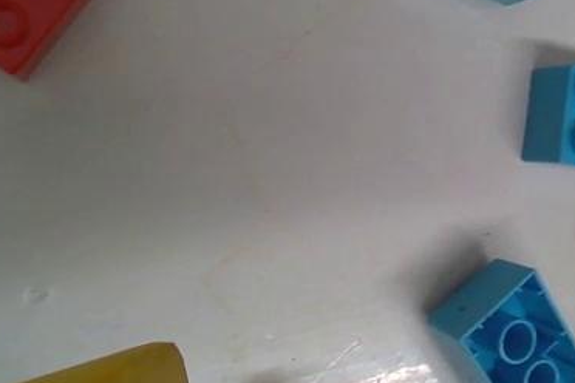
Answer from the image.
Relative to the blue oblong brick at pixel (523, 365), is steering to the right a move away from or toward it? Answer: toward
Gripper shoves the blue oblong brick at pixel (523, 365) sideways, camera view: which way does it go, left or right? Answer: right
